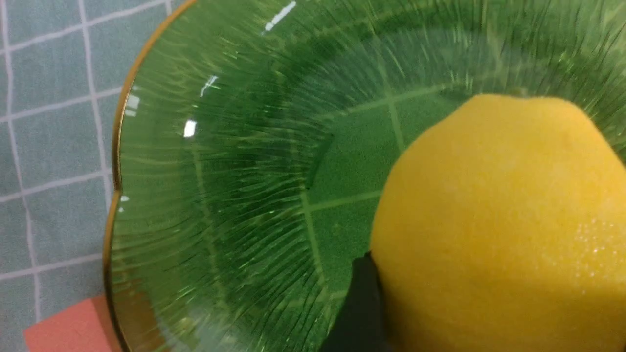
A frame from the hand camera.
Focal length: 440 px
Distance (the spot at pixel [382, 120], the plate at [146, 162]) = 10.2 cm
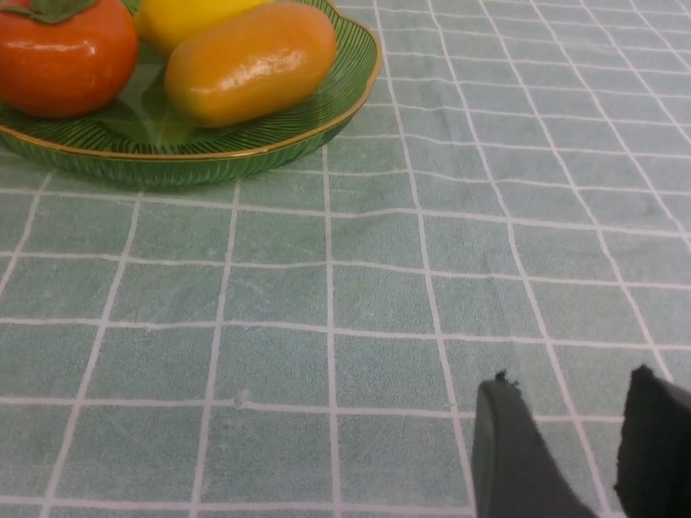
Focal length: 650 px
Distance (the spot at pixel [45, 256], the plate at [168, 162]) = 7.1 cm
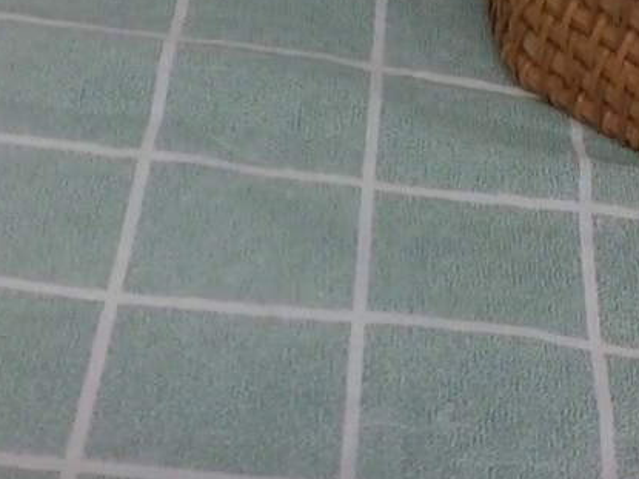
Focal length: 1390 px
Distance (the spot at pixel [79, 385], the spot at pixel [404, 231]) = 7.7 cm
